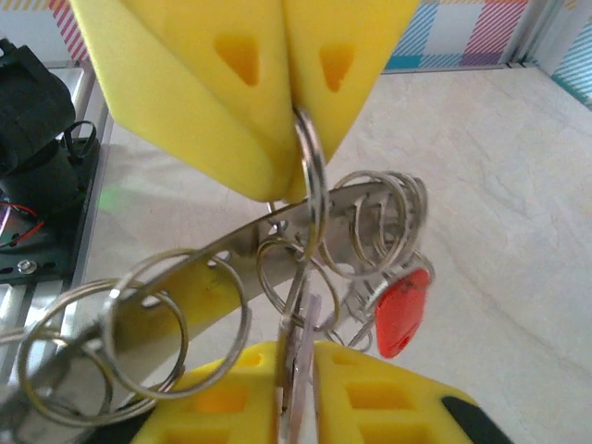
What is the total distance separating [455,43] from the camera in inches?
26.75

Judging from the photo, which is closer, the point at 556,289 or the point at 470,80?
the point at 556,289

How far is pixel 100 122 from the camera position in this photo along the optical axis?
1.563 ft

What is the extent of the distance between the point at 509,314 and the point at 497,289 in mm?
26

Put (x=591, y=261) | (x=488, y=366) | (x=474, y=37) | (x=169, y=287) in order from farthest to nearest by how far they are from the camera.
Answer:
(x=474, y=37), (x=591, y=261), (x=488, y=366), (x=169, y=287)

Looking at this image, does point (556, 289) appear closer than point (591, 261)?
Yes

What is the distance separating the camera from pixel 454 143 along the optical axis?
48.5 cm

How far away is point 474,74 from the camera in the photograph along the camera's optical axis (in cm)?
61.5

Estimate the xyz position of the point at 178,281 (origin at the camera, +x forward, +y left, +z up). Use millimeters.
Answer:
(74, 23, -12)

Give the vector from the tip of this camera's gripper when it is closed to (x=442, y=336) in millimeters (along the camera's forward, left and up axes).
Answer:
(216, -127, -61)

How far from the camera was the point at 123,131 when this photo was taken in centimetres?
46.8

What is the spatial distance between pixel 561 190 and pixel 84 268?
1.758ft

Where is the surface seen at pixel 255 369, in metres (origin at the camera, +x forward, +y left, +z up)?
(0.074, 0.007, -0.030)

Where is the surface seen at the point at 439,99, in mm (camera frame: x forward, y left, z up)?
(557, -228, 191)

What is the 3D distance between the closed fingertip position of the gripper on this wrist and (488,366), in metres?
0.270

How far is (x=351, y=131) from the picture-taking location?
490 mm

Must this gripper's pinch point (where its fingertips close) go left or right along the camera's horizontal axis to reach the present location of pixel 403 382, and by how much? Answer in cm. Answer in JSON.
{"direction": "right", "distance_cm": 2.0}

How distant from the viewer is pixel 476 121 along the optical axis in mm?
522

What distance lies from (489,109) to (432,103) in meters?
0.087

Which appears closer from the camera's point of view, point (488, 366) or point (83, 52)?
point (488, 366)

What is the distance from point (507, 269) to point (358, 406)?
13.79 inches

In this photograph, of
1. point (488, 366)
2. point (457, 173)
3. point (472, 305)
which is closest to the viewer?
point (488, 366)

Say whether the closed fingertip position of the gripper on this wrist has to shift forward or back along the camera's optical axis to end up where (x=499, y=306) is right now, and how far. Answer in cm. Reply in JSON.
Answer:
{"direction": "forward", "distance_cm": 23.8}

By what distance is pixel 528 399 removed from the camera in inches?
11.00

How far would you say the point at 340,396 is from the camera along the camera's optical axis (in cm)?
6.4

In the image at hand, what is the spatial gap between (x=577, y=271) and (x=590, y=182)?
0.158 meters

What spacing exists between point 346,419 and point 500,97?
0.649 meters
